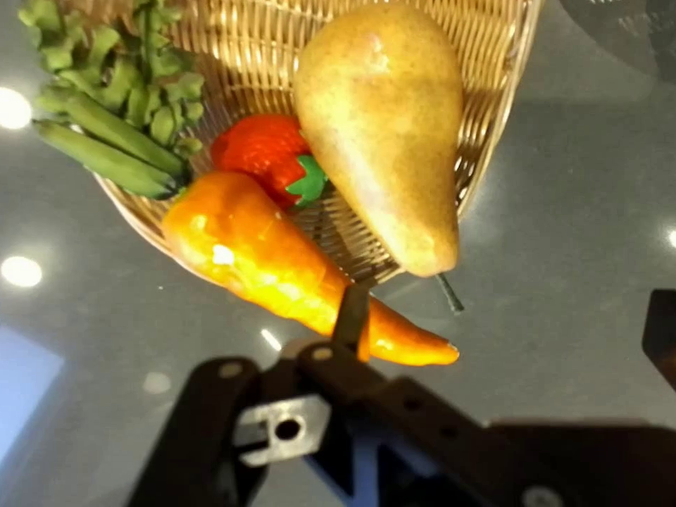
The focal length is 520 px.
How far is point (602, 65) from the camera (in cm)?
25.1
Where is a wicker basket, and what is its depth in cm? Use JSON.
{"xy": [246, 43], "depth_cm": 22.0}
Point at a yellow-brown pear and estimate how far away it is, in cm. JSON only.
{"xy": [386, 126], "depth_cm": 17.4}
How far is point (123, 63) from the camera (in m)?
0.170
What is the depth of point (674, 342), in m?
0.144
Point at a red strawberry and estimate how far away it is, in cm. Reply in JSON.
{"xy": [256, 152], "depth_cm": 20.6}
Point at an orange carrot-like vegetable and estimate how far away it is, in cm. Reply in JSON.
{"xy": [260, 261], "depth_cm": 18.5}
